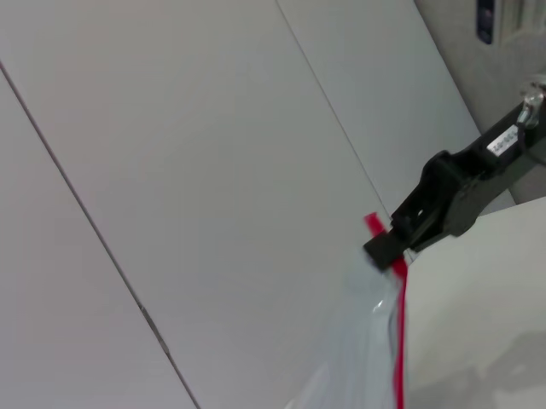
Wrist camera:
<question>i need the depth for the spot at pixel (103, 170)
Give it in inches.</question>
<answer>about 17.5 in</answer>
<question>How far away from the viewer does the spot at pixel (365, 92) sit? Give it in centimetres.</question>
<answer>about 76.8 cm</answer>
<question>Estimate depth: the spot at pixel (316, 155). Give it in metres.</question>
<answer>about 0.658 m</answer>
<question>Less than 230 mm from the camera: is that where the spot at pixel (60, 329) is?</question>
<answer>nope</answer>
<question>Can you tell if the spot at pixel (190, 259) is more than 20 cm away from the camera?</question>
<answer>yep</answer>
